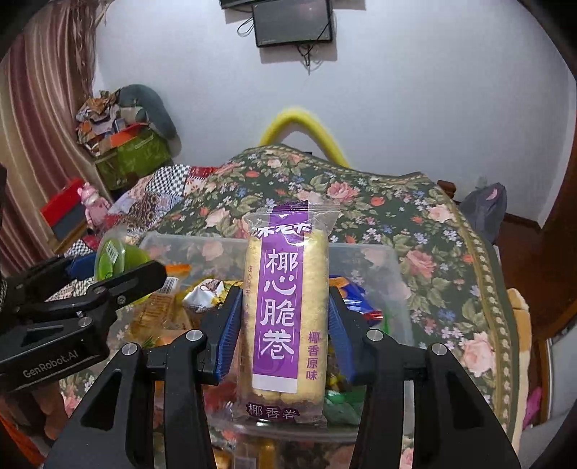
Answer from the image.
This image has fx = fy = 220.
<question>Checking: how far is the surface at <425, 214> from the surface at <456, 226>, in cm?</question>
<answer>My estimate is 6.6 centimeters.</answer>
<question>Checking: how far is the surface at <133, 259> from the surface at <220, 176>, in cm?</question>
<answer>My estimate is 37.5 centimeters.</answer>
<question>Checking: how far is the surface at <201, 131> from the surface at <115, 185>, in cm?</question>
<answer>My estimate is 72.9 centimeters.</answer>
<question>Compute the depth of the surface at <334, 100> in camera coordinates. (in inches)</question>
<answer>Maybe 39.6 inches.</answer>
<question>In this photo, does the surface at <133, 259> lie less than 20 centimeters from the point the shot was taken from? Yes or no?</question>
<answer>yes</answer>
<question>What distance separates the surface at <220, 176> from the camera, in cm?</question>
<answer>46.1 centimeters, roughly.</answer>
